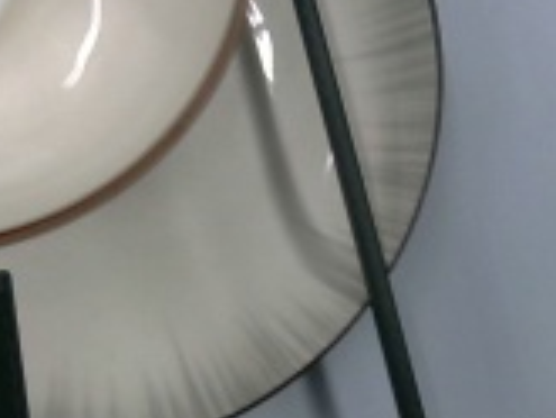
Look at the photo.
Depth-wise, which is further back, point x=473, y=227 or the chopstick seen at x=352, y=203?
point x=473, y=227

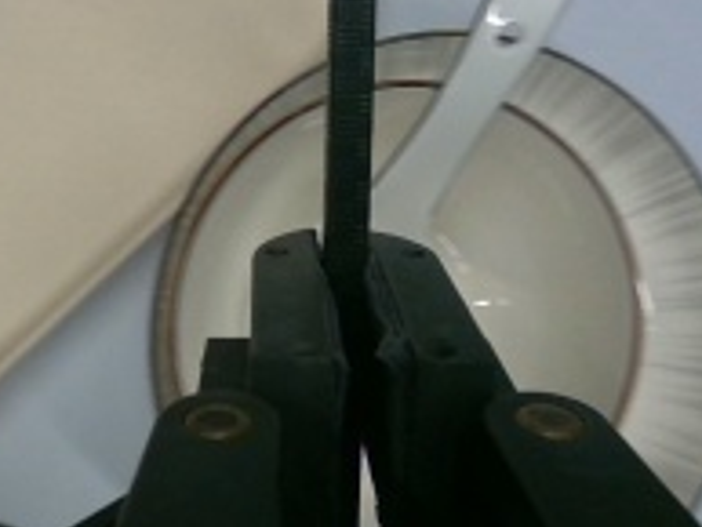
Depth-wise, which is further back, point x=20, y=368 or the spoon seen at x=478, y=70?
point x=20, y=368

